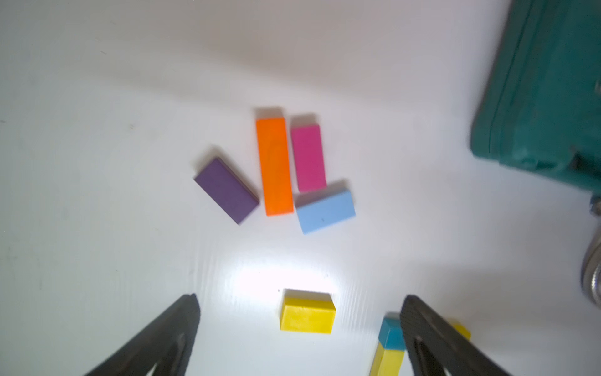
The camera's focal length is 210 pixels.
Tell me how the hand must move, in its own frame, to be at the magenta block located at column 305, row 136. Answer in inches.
0.2 in right, 1.5 in up, 5.4 in forward.

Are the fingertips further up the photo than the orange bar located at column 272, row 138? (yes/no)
No.

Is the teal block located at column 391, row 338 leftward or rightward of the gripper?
Right.

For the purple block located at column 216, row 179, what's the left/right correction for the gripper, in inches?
3.1 in left.

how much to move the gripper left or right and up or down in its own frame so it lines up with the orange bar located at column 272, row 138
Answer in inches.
1.0 in left, 1.4 in up.

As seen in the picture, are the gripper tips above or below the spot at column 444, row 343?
Above.

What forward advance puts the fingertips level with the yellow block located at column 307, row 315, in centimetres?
Around 8.6 cm.

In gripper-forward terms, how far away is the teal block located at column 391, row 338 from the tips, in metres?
Around 0.087 m.

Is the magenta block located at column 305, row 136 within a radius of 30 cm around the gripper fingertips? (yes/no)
Yes.

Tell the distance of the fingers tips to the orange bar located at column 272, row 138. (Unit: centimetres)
Around 14.0 cm.

